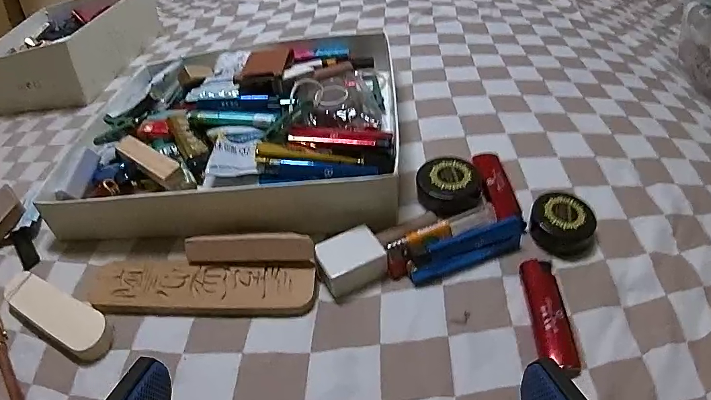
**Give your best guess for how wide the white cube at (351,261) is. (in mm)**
roughly 42 millimeters

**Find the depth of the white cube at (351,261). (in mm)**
roughly 251 millimeters

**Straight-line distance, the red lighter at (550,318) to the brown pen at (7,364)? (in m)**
roughly 0.364 meters

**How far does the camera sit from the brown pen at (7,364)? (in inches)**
roughly 8.5 inches

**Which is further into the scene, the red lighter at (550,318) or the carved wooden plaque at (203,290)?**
the carved wooden plaque

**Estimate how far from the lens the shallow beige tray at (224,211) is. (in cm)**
roughly 27.7 centimeters

